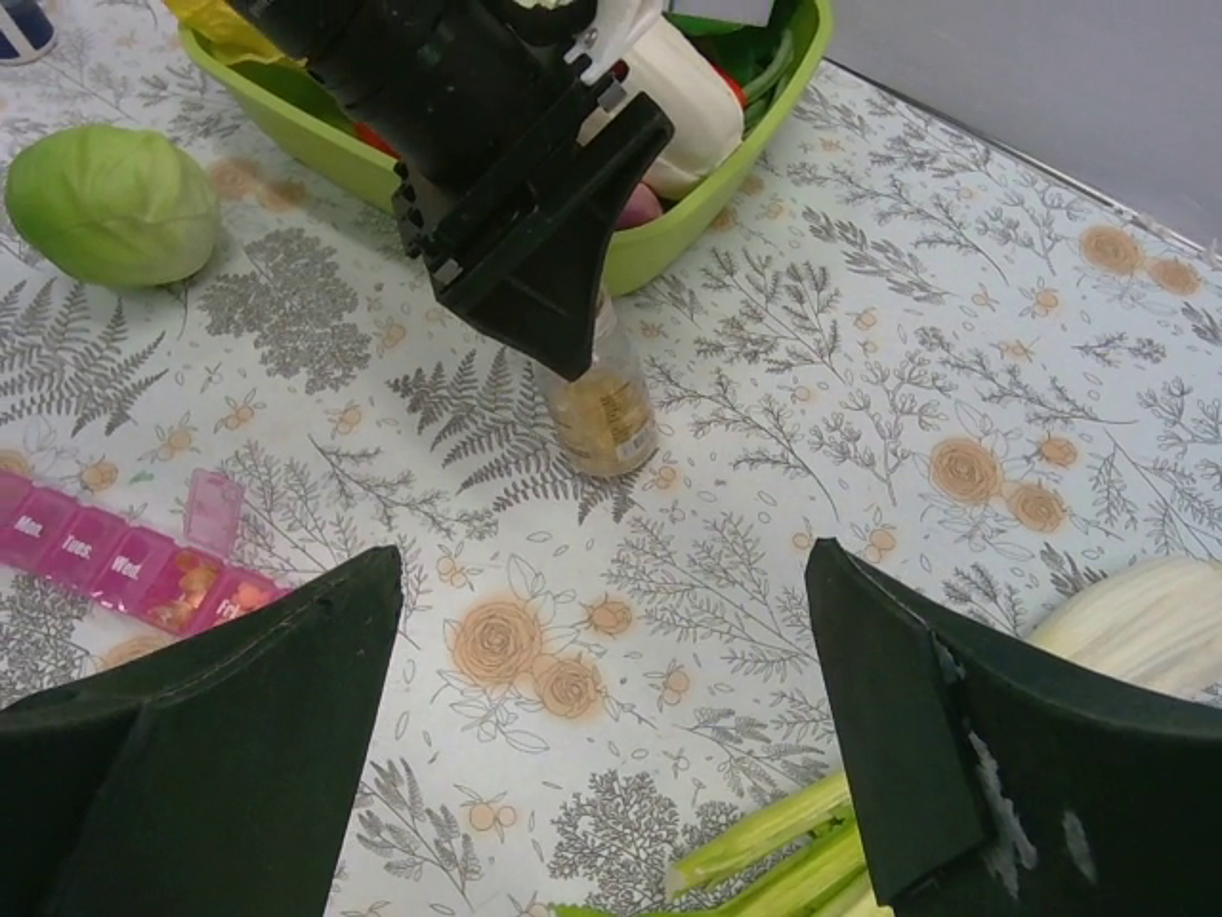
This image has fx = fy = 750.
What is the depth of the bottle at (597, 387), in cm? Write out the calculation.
Physical size ≈ 4.6 cm
Edge pixels: (549, 406), (641, 370)
Size in pixels = √((641 - 549)² + (406 - 370)²) = 99 px
Distance from the camera = focal length · physical size / size in pixels = 750 · 4.6 / 99 = 34.8 cm
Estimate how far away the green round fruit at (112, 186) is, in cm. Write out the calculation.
Physical size ≈ 8.4 cm
Edge pixels: (112, 125), (112, 287)
Size in pixels = 287 - 125 = 162 px
Distance from the camera = focal length · physical size / size in pixels = 750 · 8.4 / 162 = 38.9 cm
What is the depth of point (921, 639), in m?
0.096
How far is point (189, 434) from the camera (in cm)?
41.1
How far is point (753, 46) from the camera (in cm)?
46.1
